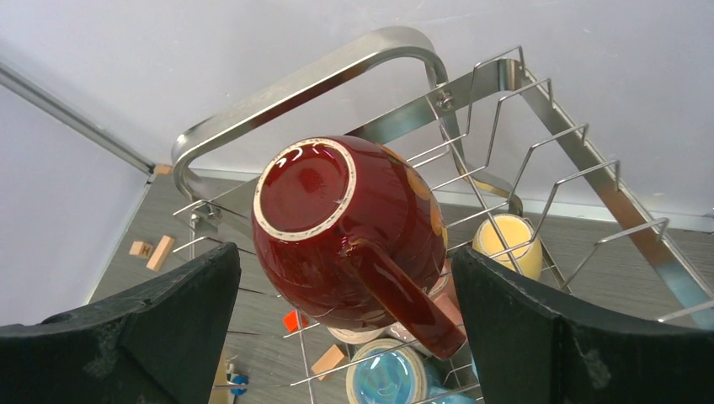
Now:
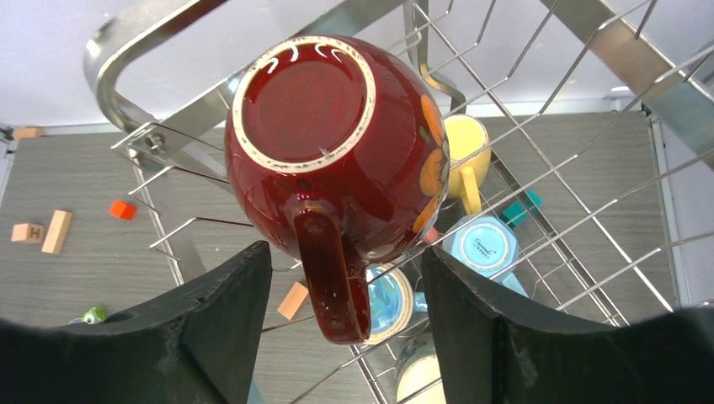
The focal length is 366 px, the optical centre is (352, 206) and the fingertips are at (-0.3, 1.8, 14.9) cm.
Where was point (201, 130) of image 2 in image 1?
[247, 206]
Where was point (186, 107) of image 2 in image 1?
[237, 187]
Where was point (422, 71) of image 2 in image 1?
[461, 173]
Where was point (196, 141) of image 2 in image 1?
[238, 215]
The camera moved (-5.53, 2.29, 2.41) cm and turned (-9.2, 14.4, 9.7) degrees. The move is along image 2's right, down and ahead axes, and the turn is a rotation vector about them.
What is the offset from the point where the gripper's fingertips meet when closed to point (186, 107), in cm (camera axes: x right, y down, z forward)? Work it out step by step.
In image 1: (237, 187)
Lens distortion: small
Without the rotation = (237, 187) rotated by (9.2, -14.4, -9.7) degrees = (114, 152)
Shift in x = 114 - 186 = -72 px
Pixels from centre = 114 - 352 = -238 px
Depth = (focal length * move right - pixels from centre * move ahead) / shift = (366 * (-5.53) - (-238) * 2.41) / (-72) = (-2023.98 - (-573.58)) / (-72) = -1450.4 / (-72) = 20.1 cm
Right of the camera = (x - centre x) * depth / focal length = (186 - 352) * 20.1 / 366 = -9.1 cm
Down from the camera = (y - centre y) * depth / focal length = (107 - 206) * 20.1 / 366 = -5.4 cm
Offset = (right, down, depth) - fingertips = (-9.1, -5.4, 20.1) - (-0.3, 1.8, 14.9) = (-8.8, -7.2, 5.2) cm
Between the fingers? no
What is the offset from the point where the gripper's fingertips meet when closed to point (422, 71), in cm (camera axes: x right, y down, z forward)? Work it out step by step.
In image 1: (461, 173)
Lens distortion: small
Without the rotation = (461, 173) rotated by (9.2, -14.4, -9.7) degrees = (356, 105)
Shift in x = 356 - 422 = -66 px
Pixels from centre = 356 - 352 = 4 px
Depth = (focal length * move right - pixels from centre * move ahead) / shift = (366 * (-5.53) - 4 * 2.41) / (-66) = (-2023.98 - 9.64) / (-66) = -2033.62 / (-66) = 30.8 cm
Right of the camera = (x - centre x) * depth / focal length = (422 - 352) * 30.8 / 366 = 5.9 cm
Down from the camera = (y - centre y) * depth / focal length = (71 - 206) * 30.8 / 366 = -11.4 cm
Offset = (right, down, depth) - fingertips = (5.9, -11.4, 30.8) - (-0.3, 1.8, 14.9) = (6.2, -13.2, 15.9) cm
Between the fingers? no
